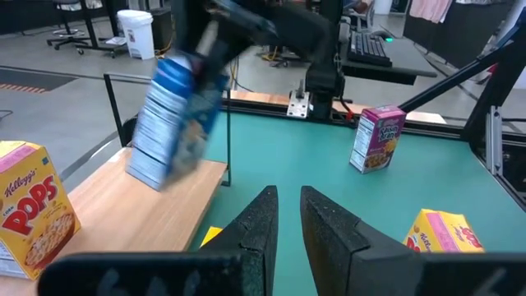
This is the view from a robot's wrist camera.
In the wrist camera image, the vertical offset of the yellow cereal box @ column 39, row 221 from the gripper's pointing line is 4 inches down.
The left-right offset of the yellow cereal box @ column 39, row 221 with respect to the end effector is 9 inches to the left.
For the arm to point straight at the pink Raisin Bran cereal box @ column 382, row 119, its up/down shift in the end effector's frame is 2 inches down.
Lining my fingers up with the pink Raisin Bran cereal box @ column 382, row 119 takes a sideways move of 8 inches to the right.
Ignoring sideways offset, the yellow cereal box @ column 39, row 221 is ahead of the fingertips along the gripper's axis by 5 inches.
